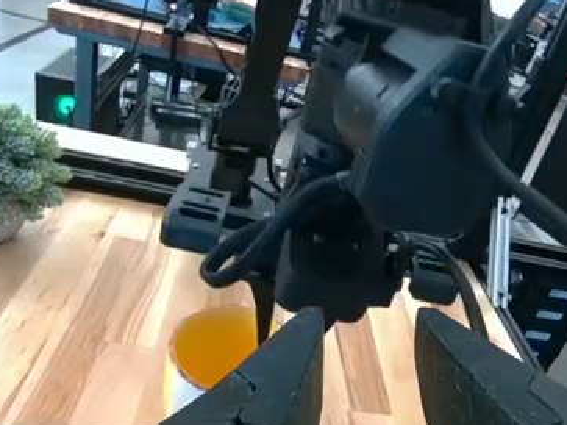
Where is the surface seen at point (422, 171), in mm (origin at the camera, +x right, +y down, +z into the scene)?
(53, -16, 191)

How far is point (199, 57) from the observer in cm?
172.1

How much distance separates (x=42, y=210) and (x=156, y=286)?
0.135m

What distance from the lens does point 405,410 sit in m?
0.453

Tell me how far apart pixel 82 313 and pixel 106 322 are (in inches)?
1.00

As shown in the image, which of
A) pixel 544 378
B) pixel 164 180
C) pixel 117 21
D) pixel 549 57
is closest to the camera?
pixel 544 378

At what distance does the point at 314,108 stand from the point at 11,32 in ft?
15.928

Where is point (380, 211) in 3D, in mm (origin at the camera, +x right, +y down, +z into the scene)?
(38, 0, 195)

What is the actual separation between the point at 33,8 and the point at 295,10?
5.258 metres

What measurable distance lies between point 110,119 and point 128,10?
0.676 meters

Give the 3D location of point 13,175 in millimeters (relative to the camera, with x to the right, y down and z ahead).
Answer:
(-245, -33, 487)

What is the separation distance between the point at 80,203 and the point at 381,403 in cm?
43.3

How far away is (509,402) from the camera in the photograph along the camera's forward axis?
62 millimetres

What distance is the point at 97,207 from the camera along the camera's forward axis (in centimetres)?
65.3

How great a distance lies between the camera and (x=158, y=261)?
1.896ft

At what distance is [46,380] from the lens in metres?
0.409

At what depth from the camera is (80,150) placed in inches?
29.33

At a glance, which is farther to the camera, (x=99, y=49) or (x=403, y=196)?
(x=99, y=49)

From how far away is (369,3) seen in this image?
225 mm

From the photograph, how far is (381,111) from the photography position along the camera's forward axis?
188 millimetres

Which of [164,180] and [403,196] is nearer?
[403,196]

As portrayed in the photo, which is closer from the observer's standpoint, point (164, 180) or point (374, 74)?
point (374, 74)

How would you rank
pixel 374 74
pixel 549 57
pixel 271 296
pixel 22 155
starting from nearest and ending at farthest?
pixel 374 74, pixel 271 296, pixel 22 155, pixel 549 57
